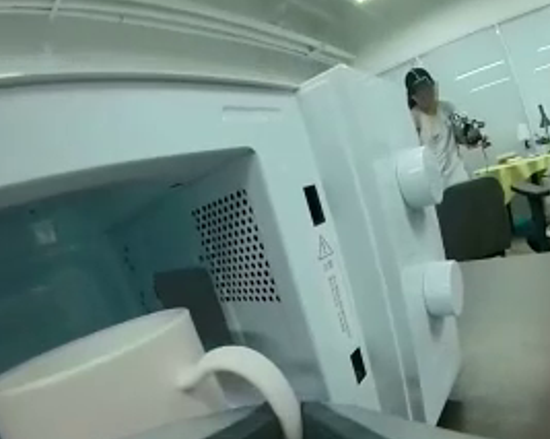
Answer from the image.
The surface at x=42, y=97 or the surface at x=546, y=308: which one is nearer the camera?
The surface at x=42, y=97.
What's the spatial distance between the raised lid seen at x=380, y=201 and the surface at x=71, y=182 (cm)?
No raised lid visible.
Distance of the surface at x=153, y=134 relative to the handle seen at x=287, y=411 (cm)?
11.1 cm.
